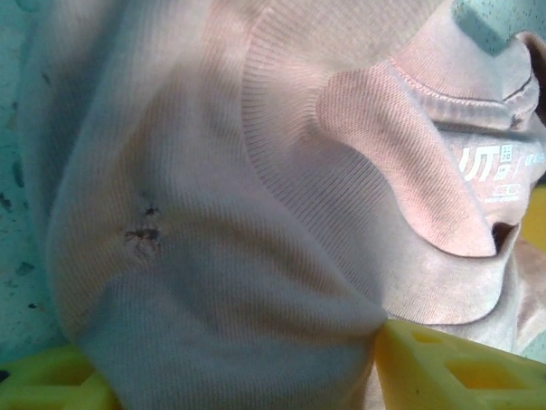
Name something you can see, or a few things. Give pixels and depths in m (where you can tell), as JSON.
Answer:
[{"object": "white printed label", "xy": [491, 168]}, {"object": "ribbed collar", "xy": [292, 127], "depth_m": 0.095}]

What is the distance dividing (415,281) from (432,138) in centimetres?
4.5

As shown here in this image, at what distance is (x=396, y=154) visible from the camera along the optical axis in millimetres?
107

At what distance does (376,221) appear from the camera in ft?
0.338

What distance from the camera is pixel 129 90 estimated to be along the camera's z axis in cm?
6.5

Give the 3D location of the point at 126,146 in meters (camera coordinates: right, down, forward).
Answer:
(-0.028, -0.011, 0.066)

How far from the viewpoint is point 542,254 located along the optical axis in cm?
16.1

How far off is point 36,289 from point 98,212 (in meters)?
0.026

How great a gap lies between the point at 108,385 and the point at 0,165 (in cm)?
4.7

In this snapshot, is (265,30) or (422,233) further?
(422,233)

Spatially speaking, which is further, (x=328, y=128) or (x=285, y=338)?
(x=328, y=128)

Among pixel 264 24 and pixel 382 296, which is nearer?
pixel 264 24

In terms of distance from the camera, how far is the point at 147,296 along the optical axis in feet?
0.220

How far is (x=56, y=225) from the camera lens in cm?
6.4

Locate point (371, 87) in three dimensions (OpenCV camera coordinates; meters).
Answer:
(0.028, -0.034, 0.101)

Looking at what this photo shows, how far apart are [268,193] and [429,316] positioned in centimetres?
7.3

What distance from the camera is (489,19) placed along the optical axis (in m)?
0.197

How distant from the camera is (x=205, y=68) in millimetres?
75
